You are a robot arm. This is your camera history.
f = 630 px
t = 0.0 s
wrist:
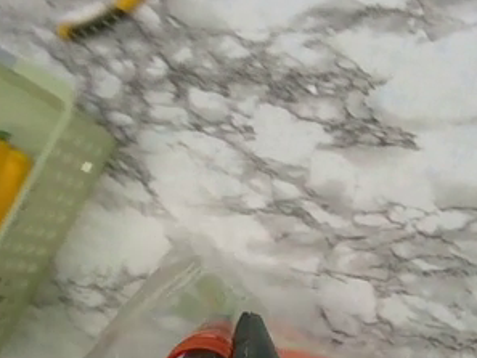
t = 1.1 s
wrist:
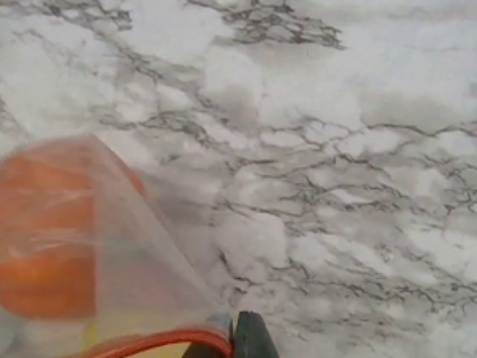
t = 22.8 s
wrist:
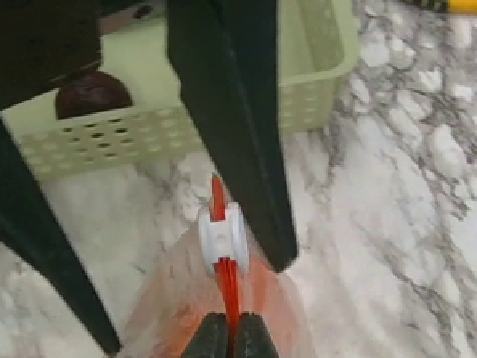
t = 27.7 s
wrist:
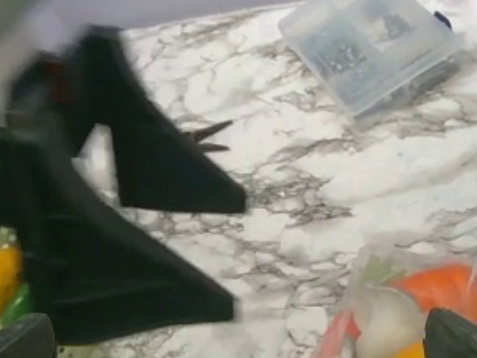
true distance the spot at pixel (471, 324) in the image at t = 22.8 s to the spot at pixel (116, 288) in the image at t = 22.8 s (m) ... 0.23
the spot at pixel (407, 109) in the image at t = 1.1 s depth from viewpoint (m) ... 0.35
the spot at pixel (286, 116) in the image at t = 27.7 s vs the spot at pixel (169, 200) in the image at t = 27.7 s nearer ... spot at pixel (169, 200) in the image at t = 27.7 s
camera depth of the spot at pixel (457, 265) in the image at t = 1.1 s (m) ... 0.34
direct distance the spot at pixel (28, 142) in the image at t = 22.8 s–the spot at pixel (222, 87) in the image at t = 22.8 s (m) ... 0.25
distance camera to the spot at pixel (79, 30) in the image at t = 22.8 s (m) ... 0.17
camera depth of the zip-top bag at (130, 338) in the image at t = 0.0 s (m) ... 0.46
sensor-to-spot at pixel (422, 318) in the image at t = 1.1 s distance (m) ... 0.34
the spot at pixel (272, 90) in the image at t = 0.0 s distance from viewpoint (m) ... 0.49
